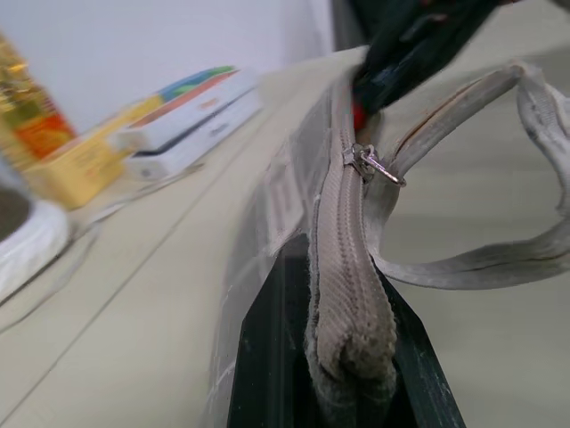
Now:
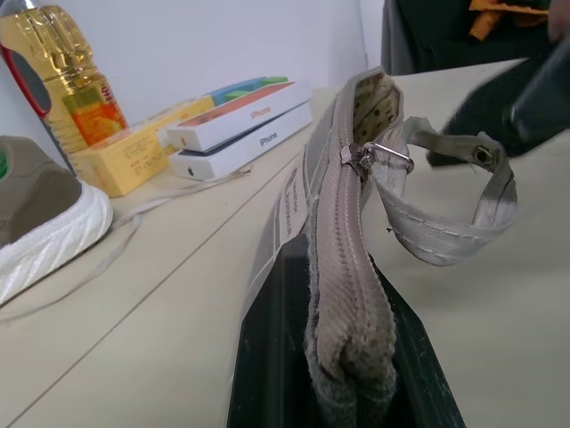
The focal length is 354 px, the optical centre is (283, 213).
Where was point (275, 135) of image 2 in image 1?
[225, 125]
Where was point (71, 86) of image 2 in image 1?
[10, 102]
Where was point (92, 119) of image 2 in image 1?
[36, 132]
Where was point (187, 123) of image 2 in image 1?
[136, 124]
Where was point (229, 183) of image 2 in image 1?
[184, 179]
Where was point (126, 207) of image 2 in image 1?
[83, 217]
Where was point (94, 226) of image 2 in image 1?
[53, 241]
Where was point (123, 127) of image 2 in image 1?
[71, 137]
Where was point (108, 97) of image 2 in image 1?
[50, 108]
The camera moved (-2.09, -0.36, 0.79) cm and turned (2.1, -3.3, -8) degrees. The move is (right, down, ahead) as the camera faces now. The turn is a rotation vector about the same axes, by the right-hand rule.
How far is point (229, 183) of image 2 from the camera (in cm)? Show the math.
Match in image 1: (184, 179)
Lens distortion: small
Without the rotation = (184, 179) rotated by (-2.1, 3.3, 8) degrees = (211, 181)
Disparity in x = 211 - 229 = -18 px
Pixels from centre = 211 - 283 = -72 px
Depth = (focal length * move right - pixels from centre * move ahead) / disparity = (354 * (-2.09) - (-72) * 0.79) / (-18) = (-739.86 - (-56.88)) / (-18) = -682.98 / (-18) = 37.9 cm
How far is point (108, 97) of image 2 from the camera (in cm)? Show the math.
Match in image 1: (50, 108)
Lens distortion: small
Without the rotation = (50, 108) rotated by (-2.1, 3.3, 8) degrees = (96, 97)
Disparity in x = 96 - 108 = -12 px
Pixels from centre = 96 - 283 = -187 px
Depth = (focal length * move right - pixels from centre * move ahead) / disparity = (354 * (-2.09) - (-187) * 0.79) / (-12) = (-739.86 - (-147.73)) / (-12) = -592.13 / (-12) = 49.3 cm
